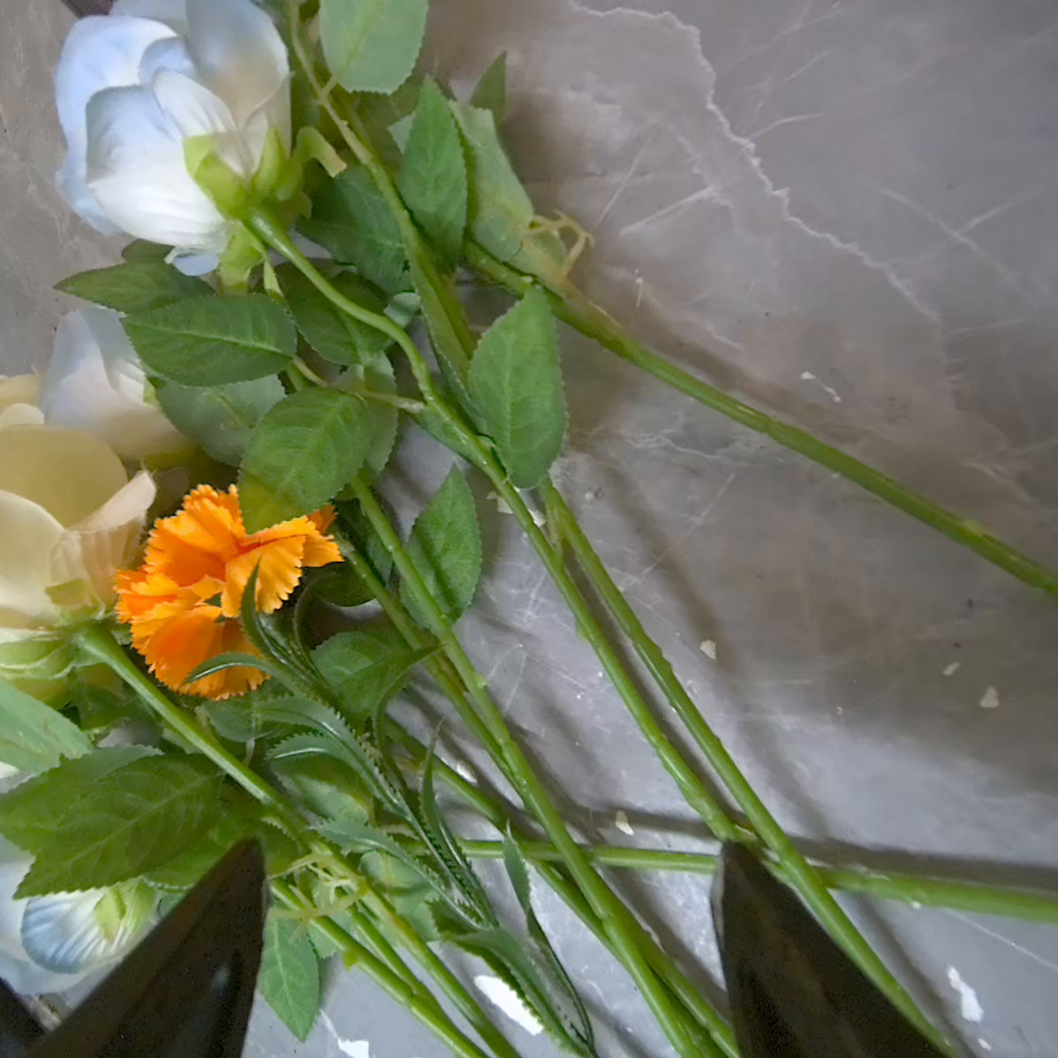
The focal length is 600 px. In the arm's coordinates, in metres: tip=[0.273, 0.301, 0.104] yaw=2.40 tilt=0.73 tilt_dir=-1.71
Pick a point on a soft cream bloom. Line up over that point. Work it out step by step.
Soft cream bloom: pixel (169, 71)
Spot straight below the gripper: (628, 749)
Offset right in the image ≈ -0.103 m
Offset up in the image ≈ 0.179 m
Image right, in the arm's axes = (cos(yaw), sin(yaw)) = (cos(2.40), sin(2.40)) = (-0.737, 0.675)
Image up, in the arm's axes = (-sin(yaw), cos(yaw)) = (-0.675, -0.737)
Move = offset right · image right + offset up · image up = -0.103 · (-0.737, 0.675) + 0.179 · (-0.675, -0.737) = (-0.045, -0.201) m
New position = tip + move = (0.273, 0.301) + (-0.045, -0.201) = (0.228, 0.100) m
Distance to move = √((-0.045)² + (-0.201)²) = 0.206 m
Lined up before moving (within 0.02 m)? 0.206 ≥ 0.02, so no
